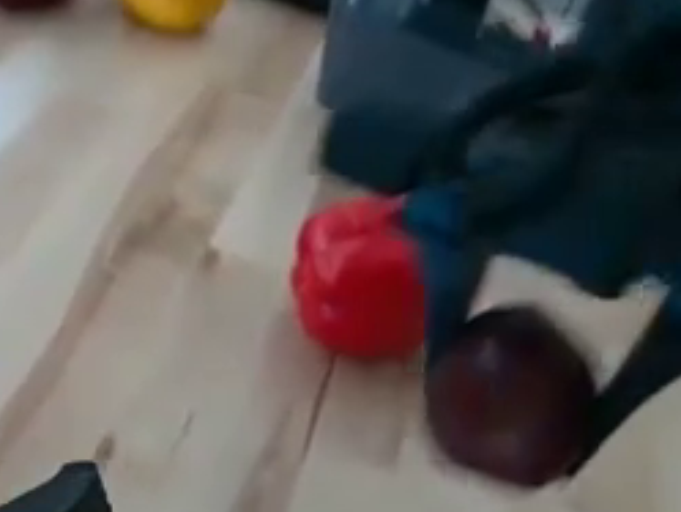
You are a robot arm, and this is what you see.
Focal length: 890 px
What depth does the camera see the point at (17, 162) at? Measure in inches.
~20.3 in
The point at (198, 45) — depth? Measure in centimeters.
~67.3 cm
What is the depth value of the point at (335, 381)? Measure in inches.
~17.7 in
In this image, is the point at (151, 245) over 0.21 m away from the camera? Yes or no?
yes
